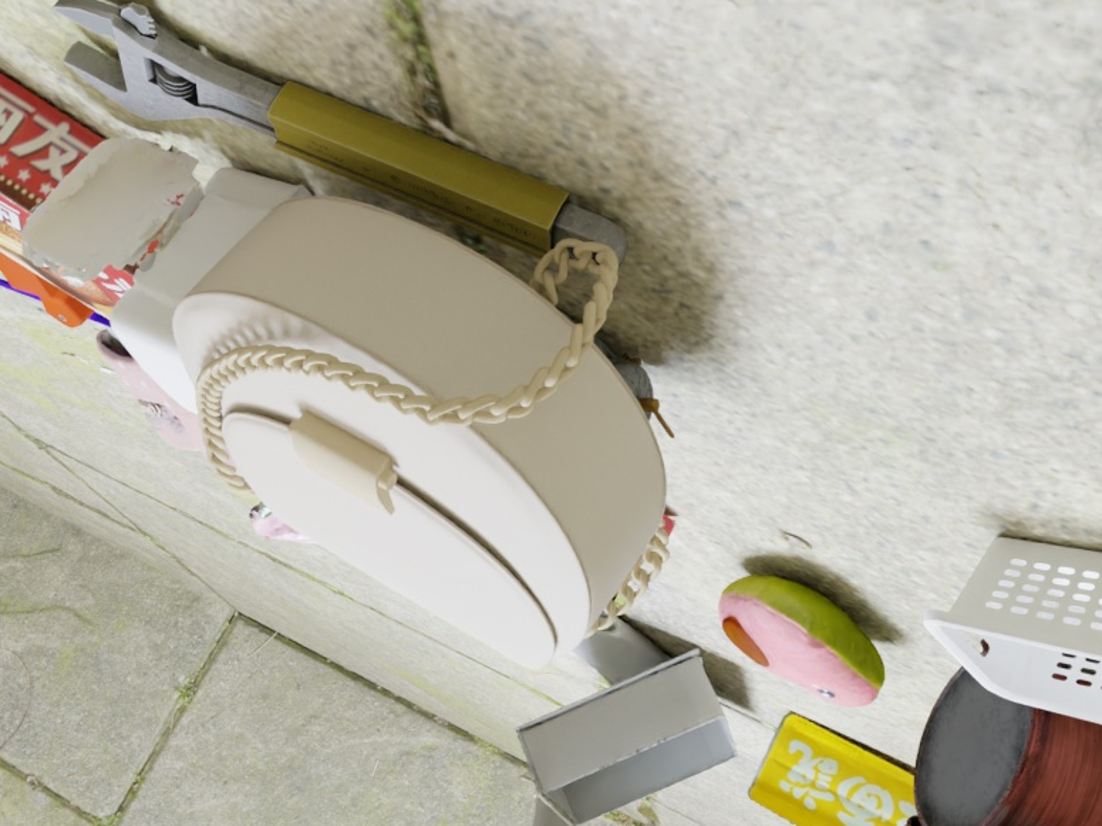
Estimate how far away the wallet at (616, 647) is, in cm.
111.9
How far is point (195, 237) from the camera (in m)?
0.594
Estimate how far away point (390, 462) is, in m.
0.504
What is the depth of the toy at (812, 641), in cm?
77.0
